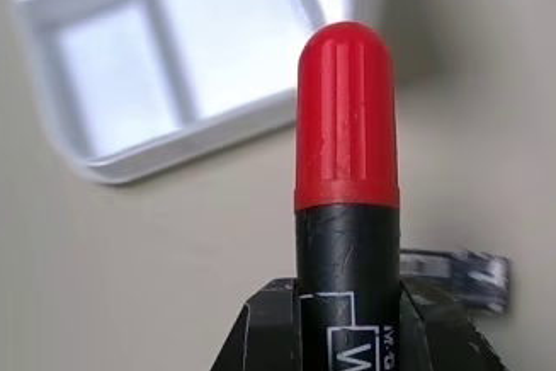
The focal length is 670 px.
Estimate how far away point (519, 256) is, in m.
0.192
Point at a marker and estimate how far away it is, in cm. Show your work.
Location: (347, 130)
Edges: (301, 304), (398, 303)
Apparent size = √((398 - 301)² + (304 - 303)²) = 97 px
Actual size ≈ 1.6 cm
Distance = focal length · actual size / apparent size = 670 · 1.6 / 97 = 11.1 cm
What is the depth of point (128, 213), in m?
0.209
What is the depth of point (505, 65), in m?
0.204
